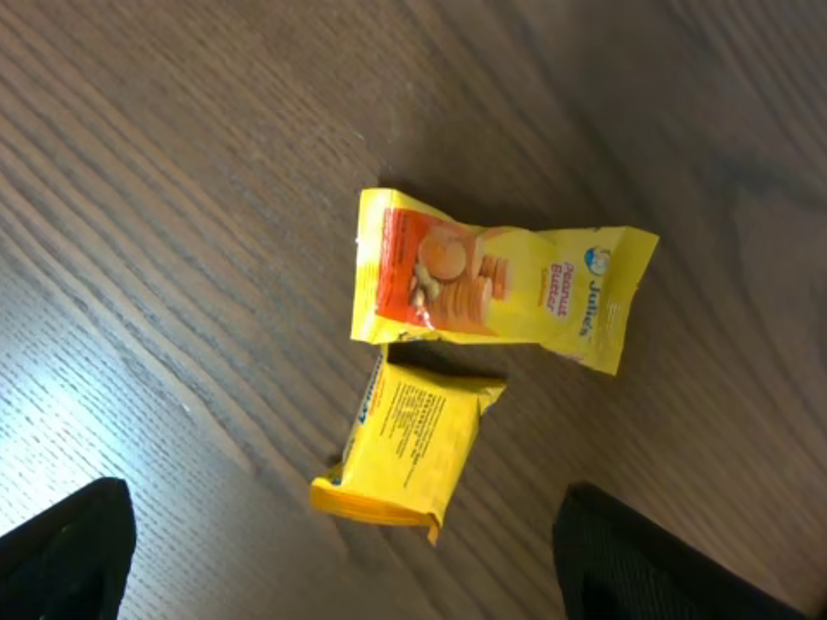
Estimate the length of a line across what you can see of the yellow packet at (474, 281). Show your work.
True size ≈ 11.9 cm
Edges: (357, 262), (629, 306)
Size in the image = √((629 − 357)² + (306 − 262)²) = 276 px
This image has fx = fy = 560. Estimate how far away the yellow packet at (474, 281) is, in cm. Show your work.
Distance from the camera = focal length × true size ÷ size in the image = 560 × 11.9 ÷ 276 = 24.1 cm
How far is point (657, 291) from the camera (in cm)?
26.6
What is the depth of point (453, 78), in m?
0.247
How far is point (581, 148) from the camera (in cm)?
25.6
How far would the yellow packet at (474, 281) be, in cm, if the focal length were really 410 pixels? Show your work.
Distance from the camera = focal length × true size ÷ size in the image = 410 × 11.9 ÷ 276 = 17.7 cm
